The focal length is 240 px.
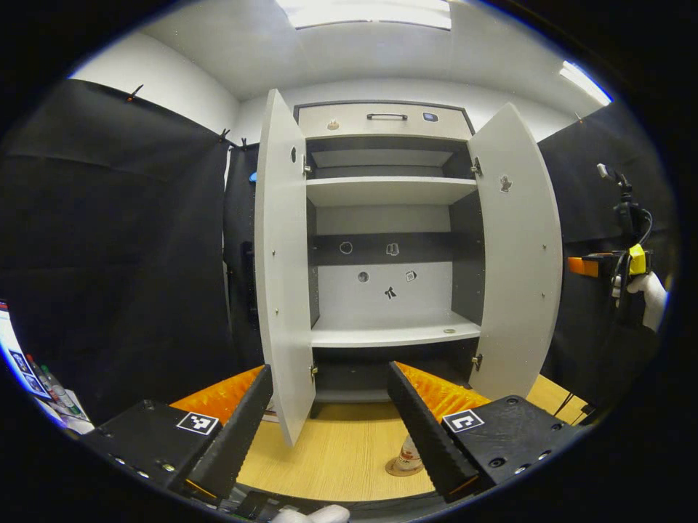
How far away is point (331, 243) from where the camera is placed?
78.5 cm

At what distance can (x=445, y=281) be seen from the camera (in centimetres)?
78.0

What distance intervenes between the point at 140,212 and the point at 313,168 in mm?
660

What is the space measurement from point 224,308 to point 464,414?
3.951 feet

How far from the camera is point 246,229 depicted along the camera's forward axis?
107.6cm

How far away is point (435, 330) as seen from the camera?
58.1 cm

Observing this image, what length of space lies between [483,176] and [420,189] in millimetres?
185

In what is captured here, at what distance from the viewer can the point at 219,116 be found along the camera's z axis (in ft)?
4.271

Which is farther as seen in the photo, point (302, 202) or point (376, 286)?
point (376, 286)

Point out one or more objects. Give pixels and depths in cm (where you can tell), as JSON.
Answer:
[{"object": "white cabinet", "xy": [388, 330], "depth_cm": 60.9}, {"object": "round coaster", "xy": [398, 472]}]

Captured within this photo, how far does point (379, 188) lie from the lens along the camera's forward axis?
0.601 m

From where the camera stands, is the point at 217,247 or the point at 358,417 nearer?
the point at 358,417

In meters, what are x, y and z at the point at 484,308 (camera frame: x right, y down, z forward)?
(0.355, 0.135, 0.520)

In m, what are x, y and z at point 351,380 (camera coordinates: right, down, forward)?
(0.015, 0.413, 0.628)

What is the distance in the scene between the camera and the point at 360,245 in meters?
0.784

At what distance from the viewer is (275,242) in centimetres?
31.7

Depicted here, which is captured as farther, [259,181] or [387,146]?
[387,146]

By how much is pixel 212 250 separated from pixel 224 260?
0.109 metres
